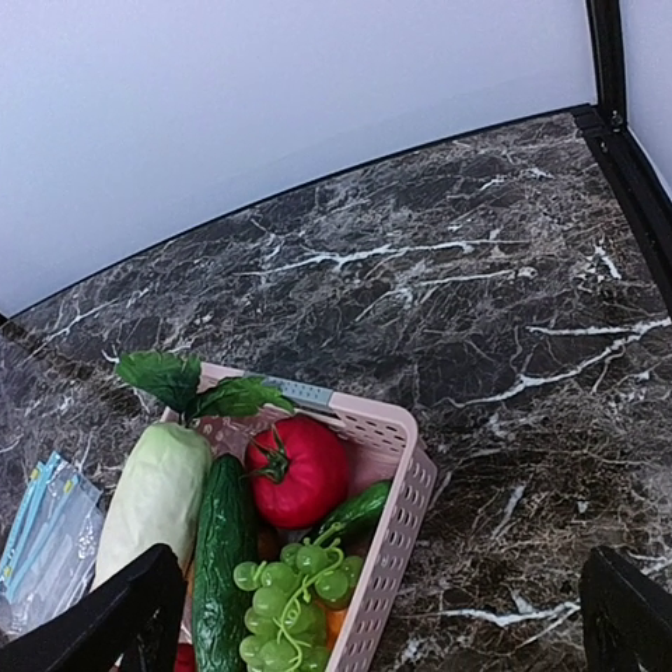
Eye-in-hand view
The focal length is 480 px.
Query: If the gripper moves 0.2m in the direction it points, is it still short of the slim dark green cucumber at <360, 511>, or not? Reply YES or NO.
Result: NO
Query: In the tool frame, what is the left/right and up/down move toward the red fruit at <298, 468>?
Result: You'd move 0.055m to the left and 0.124m down.
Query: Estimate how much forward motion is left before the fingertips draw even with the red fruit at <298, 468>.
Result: 0.179m ahead.
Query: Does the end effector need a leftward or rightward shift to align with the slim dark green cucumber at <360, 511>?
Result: Left, judging by the image.
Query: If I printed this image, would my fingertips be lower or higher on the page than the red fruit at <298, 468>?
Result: In the image, the fingertips appear lower than the red fruit at <298, 468>.
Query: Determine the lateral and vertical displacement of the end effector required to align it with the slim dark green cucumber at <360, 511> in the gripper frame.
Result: It's 0.014m to the left and 0.142m down.
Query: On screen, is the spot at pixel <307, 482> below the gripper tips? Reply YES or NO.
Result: NO.
